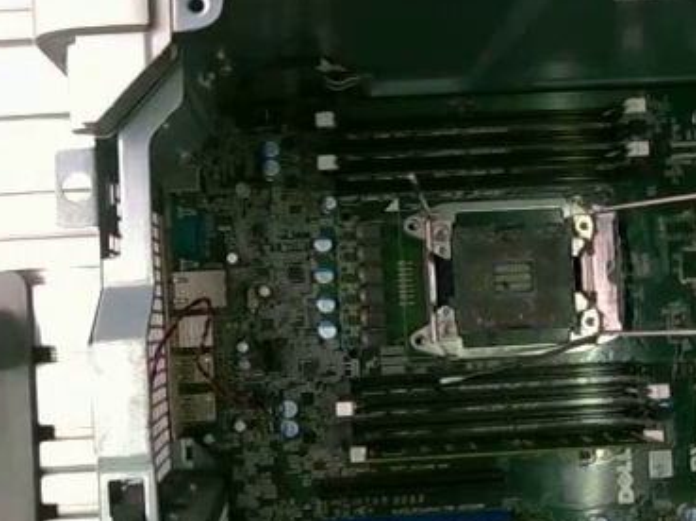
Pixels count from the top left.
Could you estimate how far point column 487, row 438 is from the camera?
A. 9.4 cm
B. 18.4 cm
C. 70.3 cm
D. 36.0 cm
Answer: D
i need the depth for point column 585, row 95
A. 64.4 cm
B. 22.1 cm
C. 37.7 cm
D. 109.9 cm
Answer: C
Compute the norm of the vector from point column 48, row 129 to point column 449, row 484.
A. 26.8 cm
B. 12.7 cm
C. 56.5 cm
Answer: A
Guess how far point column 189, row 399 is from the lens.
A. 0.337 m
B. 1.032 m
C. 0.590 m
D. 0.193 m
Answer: A
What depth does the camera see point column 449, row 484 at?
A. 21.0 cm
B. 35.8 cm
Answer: B
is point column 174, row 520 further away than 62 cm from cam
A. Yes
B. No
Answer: B
